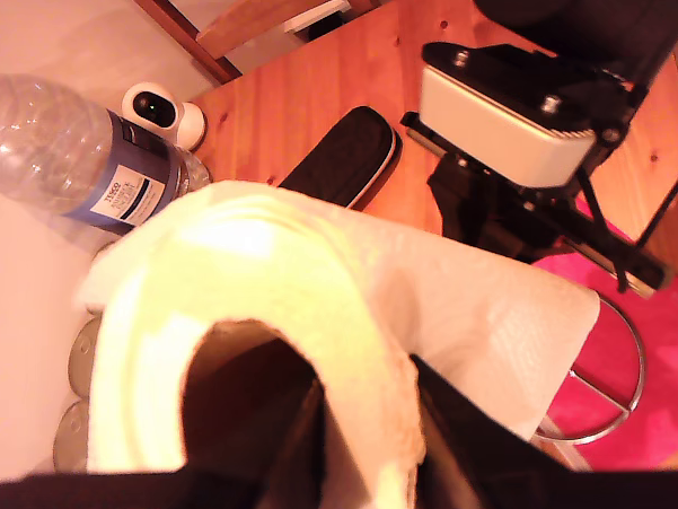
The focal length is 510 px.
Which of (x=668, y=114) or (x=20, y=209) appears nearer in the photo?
(x=668, y=114)

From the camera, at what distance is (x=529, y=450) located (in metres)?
0.085

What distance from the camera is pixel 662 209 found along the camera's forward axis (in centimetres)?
43.6

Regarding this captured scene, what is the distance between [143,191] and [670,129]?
23.54 inches

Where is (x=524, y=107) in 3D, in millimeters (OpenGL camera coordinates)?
(67, 53, -184)

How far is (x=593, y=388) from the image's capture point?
42.7 cm

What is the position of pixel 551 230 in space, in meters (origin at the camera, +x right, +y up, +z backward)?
(0.105, 0.012, -0.252)

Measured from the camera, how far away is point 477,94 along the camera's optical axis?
7.48 inches

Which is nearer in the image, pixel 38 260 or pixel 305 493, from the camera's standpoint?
pixel 305 493

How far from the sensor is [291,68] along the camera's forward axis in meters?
0.758

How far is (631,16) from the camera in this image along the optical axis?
19.4 centimetres

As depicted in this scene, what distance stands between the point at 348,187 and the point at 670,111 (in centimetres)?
32.2

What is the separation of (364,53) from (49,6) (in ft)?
1.569

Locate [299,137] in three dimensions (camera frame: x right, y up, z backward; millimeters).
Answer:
(-55, 163, -712)

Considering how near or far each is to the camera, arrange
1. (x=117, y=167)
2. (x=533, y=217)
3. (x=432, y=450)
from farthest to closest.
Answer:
(x=117, y=167) > (x=533, y=217) > (x=432, y=450)

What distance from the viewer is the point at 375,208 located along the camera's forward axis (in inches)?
23.96

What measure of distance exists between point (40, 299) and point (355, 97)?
491 mm

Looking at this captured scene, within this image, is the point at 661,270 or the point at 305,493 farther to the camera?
the point at 661,270

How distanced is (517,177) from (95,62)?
2.661 feet

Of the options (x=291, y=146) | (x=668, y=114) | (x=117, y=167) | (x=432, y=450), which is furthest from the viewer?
(x=291, y=146)

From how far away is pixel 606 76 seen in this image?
22.8cm

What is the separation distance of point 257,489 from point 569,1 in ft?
0.603

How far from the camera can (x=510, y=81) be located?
0.625 ft
